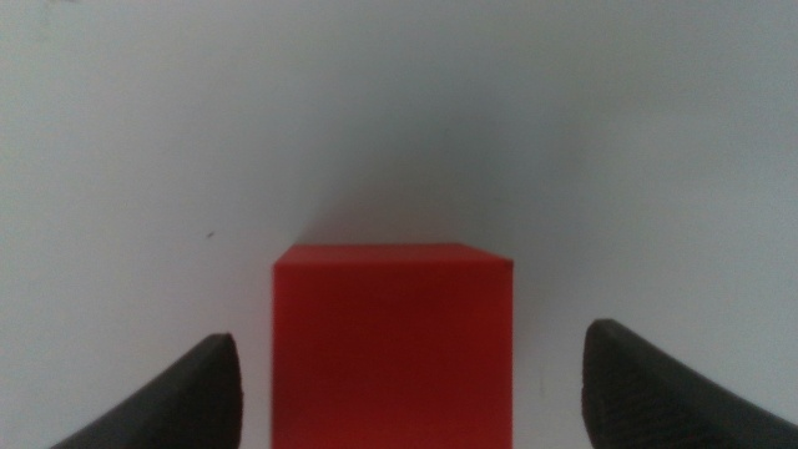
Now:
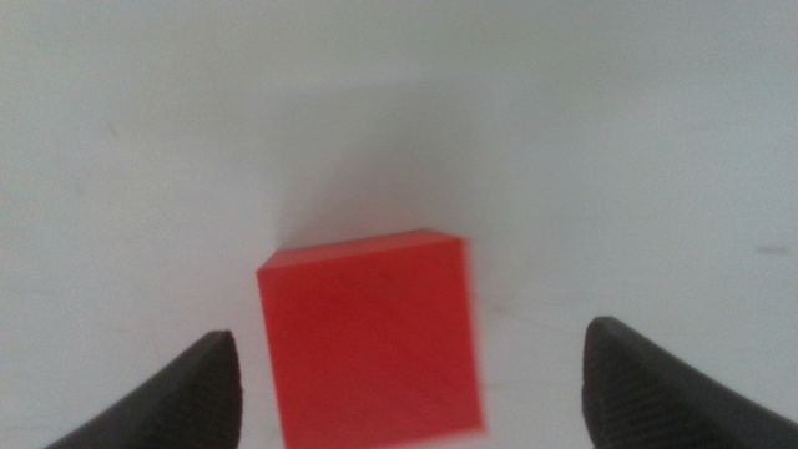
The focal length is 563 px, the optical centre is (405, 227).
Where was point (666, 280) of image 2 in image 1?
out of view
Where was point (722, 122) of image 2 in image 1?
out of view
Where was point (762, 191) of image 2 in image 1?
out of view
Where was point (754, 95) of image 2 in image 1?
out of view
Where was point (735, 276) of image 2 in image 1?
out of view
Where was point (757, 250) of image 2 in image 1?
out of view
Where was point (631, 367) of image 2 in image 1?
on the gripper
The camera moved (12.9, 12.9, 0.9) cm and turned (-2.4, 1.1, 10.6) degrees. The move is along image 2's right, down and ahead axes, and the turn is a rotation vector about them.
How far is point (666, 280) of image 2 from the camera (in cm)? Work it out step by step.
Match in image 1: out of view, so can't triangulate
Depth ≈ 19.0 cm
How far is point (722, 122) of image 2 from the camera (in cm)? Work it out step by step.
Match in image 1: out of view, so can't triangulate
Depth ≈ 18.8 cm
